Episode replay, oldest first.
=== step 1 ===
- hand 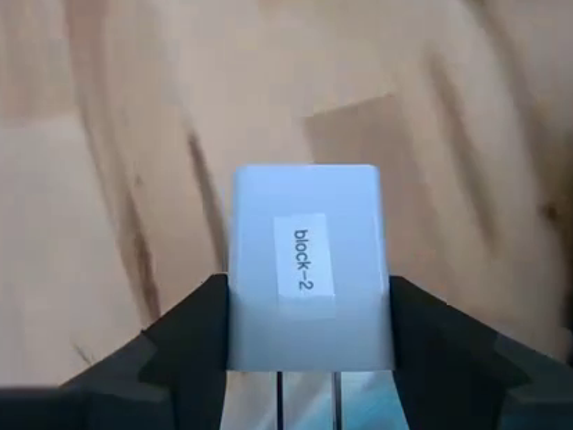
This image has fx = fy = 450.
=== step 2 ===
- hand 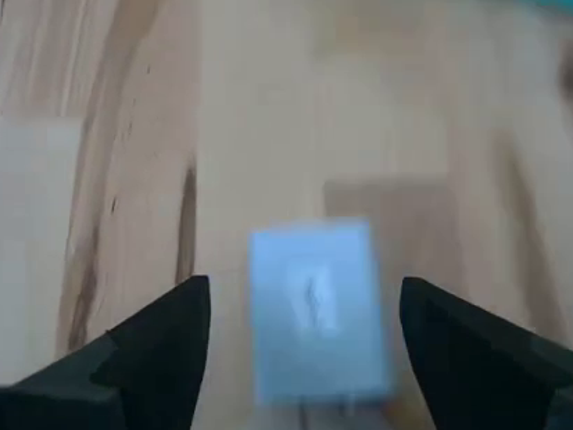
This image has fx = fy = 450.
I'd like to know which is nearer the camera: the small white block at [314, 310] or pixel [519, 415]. pixel [519, 415]
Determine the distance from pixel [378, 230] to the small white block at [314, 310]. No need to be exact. about 0.04m
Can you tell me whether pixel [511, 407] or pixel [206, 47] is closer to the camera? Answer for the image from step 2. pixel [511, 407]
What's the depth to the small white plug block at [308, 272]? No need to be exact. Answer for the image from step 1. about 0.10m
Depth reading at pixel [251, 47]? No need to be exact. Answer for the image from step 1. about 0.19m
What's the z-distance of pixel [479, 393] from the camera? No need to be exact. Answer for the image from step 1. about 0.07m
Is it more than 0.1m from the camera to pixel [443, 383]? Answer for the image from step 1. no
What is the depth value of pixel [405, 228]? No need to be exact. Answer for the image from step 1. about 0.20m
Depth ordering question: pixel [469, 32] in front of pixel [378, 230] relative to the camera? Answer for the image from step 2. no
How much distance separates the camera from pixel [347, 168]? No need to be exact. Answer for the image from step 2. about 0.16m
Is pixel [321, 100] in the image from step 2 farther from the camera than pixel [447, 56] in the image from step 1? no
